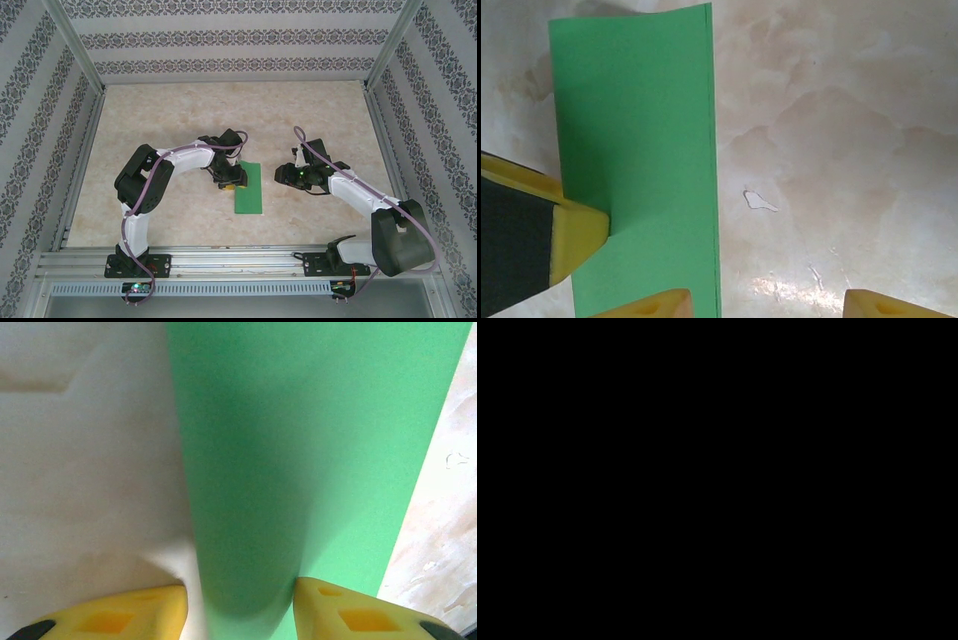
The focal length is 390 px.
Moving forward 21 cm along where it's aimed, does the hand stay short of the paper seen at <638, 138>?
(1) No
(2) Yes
1

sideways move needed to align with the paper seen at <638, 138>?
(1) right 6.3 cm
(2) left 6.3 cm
2

